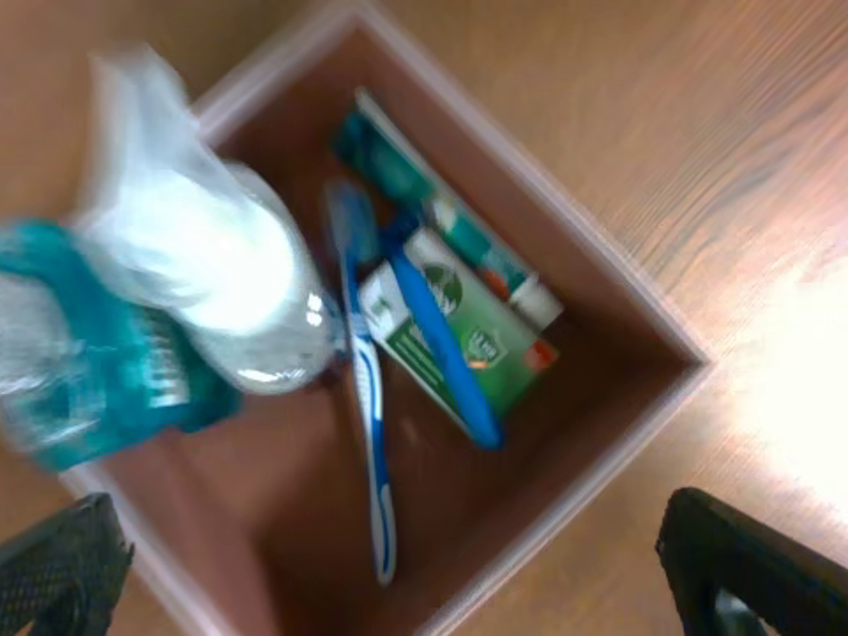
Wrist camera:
Which way should the end effector shift to line up with the toothbrush near (348, 204), left or right? Return JSON.
=> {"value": "left"}
Is the container near (242, 495) still farther away than 300 millimetres along the line the tool tip is pointing? Return JSON.
=> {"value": false}
How far should the hand move laterally to line up with the container near (242, 495)? Measure in mm. Return JSON. Count right as positive.
=> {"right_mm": -77}
From the fingertips, how far forward (along the gripper axis) is the toothbrush near (348, 204)? Measure in mm. Return JSON.
=> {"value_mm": 199}
